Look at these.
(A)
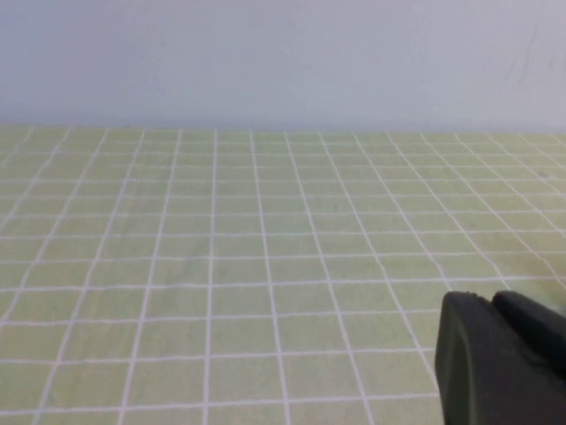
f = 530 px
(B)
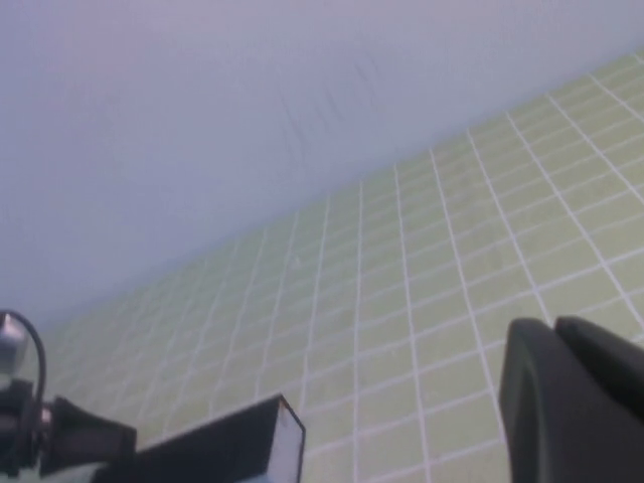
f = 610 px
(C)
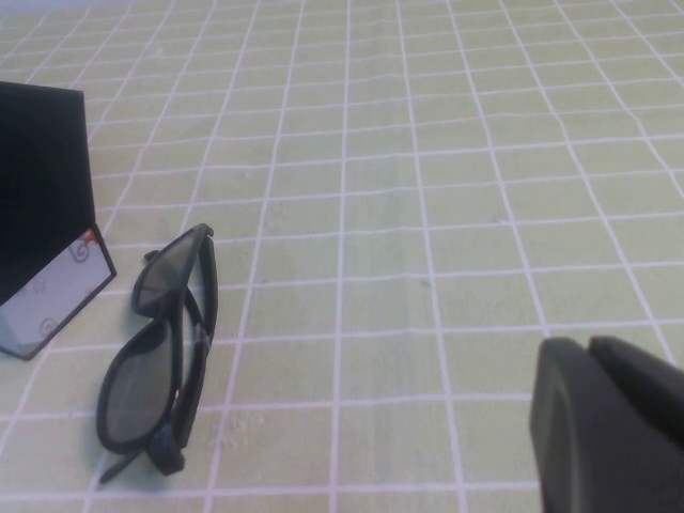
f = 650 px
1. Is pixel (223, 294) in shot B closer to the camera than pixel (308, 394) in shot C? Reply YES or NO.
NO.
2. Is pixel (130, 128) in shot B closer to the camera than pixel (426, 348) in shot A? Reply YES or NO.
NO.
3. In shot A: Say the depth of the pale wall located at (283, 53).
719mm.
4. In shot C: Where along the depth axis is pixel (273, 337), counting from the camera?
339mm.
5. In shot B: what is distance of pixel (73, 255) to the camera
916mm.
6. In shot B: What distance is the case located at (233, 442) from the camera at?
438mm.
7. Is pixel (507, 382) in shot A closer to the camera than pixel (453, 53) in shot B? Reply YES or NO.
YES.
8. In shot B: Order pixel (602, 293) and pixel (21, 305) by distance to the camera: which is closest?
Pixel (602, 293).
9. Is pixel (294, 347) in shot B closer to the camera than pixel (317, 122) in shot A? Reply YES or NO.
YES.
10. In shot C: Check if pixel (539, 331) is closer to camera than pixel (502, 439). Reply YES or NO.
NO.
